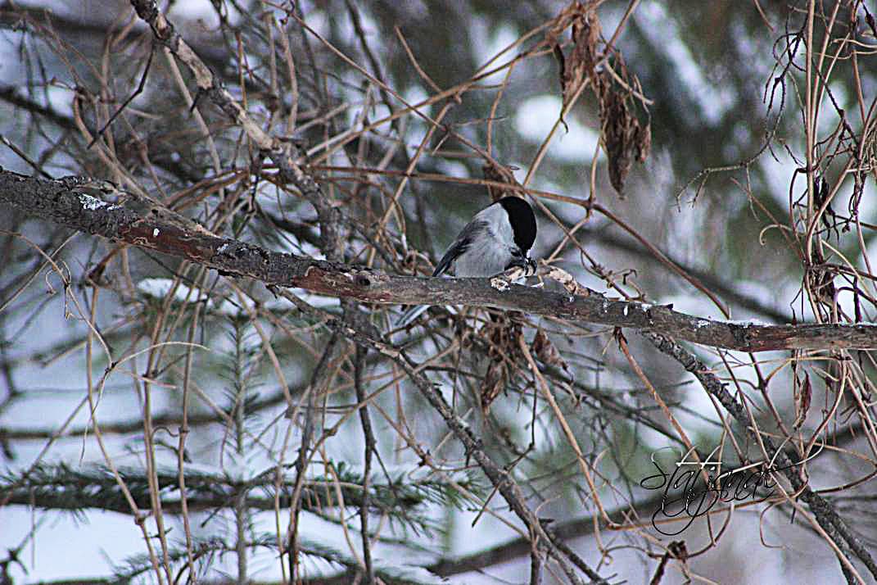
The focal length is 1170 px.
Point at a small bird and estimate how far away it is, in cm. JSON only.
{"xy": [488, 246], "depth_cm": 63.3}
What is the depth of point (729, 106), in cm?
72.7
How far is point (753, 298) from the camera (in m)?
0.759
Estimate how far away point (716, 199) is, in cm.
74.5
